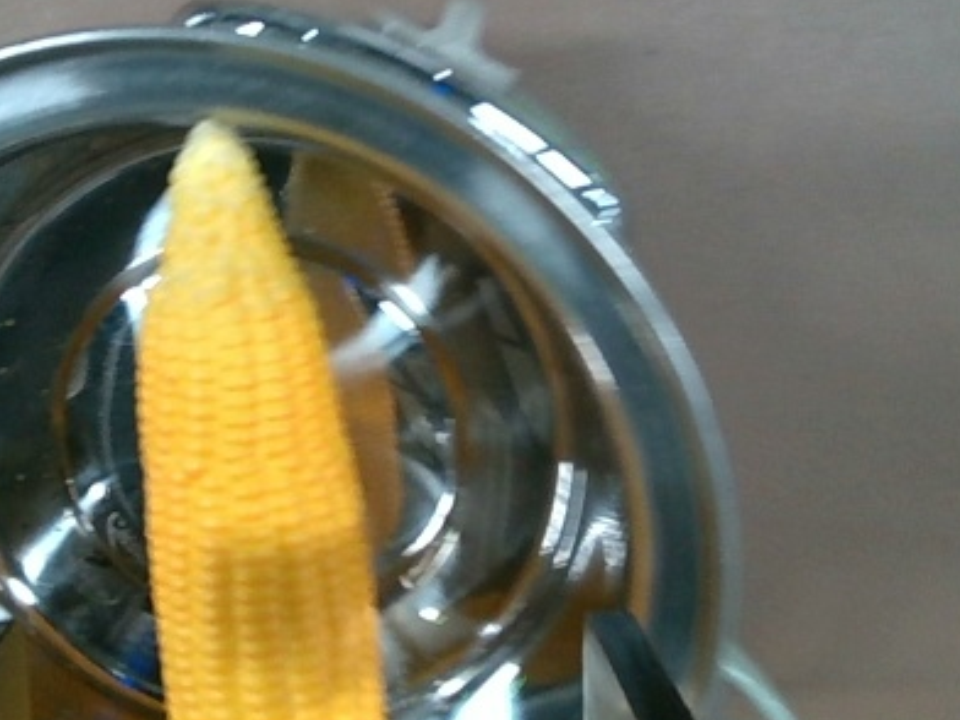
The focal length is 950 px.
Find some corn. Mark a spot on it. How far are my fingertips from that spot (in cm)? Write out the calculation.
Where the fingertips would meet: pixel (310, 630), depth ≈ 16.4 cm
Corn: pixel (248, 432), depth ≈ 18.5 cm
Ahead = object depth - fingertip depth = 18.5 - 16.4 = 2.1 cm
Right of the fingertips ≈ -1.3 cm
Down from the fingertips ≈ -3.1 cm
Total distance = sqrt(ahead^2 + right^2 + down^2) = sqrt(2.1^2 + (-1.3)^2 + (-3.1)^2) = 4.0 cm
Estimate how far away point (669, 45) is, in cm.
30.0
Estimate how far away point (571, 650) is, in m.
0.227
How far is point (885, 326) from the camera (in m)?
0.310
